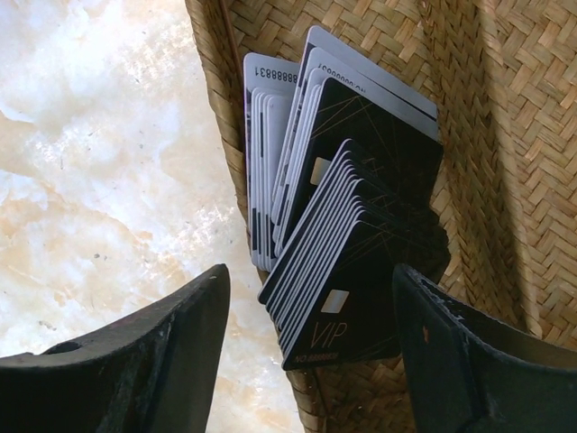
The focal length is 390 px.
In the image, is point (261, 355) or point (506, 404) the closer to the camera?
point (506, 404)

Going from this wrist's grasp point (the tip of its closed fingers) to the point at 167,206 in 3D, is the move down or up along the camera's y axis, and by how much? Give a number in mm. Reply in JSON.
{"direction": "up", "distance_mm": 26}

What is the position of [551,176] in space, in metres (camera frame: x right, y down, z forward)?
(0.118, -0.018, 0.165)

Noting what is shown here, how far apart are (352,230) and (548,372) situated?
0.067m

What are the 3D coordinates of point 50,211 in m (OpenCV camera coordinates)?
(-0.111, -0.002, 0.192)

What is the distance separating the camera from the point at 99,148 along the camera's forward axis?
7.29 inches

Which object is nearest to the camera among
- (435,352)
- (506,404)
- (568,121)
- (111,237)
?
(506,404)

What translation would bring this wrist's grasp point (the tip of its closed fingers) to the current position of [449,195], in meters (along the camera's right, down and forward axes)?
(0.065, -0.031, 0.024)

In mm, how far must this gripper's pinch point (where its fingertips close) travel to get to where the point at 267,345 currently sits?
65

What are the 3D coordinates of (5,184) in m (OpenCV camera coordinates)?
(-0.131, -0.015, 0.191)

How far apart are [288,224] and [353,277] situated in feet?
0.085

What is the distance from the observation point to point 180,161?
0.601 feet

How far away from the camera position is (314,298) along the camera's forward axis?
4.64 inches

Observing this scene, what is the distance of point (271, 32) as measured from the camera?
0.556ft

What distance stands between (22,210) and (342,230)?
162mm

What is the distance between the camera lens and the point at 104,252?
19.3cm

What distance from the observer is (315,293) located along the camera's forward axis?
118 mm

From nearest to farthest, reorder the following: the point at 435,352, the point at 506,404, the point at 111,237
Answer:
the point at 506,404 → the point at 435,352 → the point at 111,237

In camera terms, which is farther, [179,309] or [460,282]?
[460,282]

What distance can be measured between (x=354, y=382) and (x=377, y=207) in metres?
0.103

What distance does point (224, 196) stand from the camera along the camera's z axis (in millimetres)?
184

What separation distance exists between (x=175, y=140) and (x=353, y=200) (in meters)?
0.104

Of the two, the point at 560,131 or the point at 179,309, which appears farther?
the point at 560,131

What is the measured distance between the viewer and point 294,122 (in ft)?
0.383

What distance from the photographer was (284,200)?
0.392 feet

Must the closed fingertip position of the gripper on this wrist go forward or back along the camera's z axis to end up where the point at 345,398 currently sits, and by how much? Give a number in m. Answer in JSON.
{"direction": "forward", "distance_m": 0.029}
